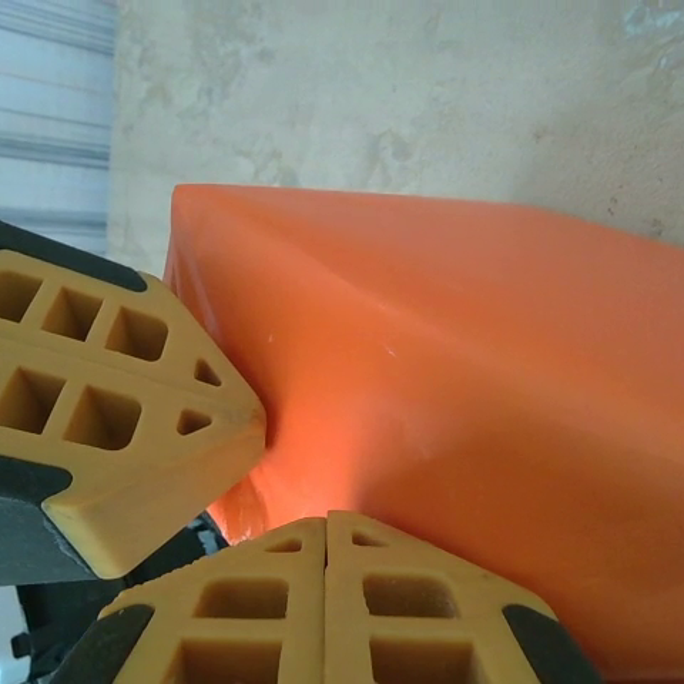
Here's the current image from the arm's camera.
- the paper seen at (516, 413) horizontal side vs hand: right
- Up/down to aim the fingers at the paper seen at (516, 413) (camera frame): up
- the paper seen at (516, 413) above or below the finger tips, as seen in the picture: above
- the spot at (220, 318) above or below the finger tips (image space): above
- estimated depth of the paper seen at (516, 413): 6.9 centimetres
